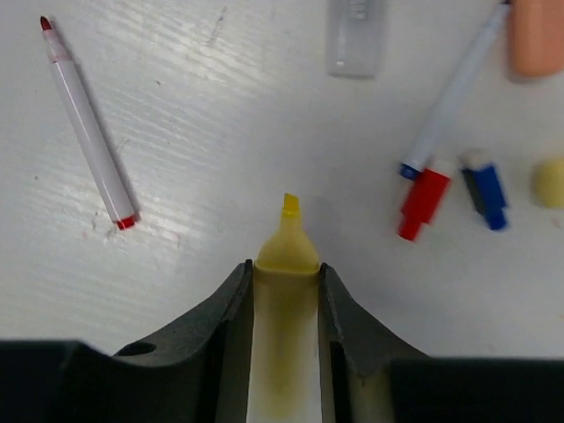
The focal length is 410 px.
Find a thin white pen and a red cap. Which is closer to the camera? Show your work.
Thin white pen: pixel (66, 76), depth ≈ 16.6 cm
Red cap: pixel (427, 193), depth ≈ 18.7 cm
Depths: 16.6 < 18.7
Answer: thin white pen
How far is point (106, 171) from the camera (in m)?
0.177
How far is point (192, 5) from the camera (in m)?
0.167
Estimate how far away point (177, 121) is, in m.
0.178
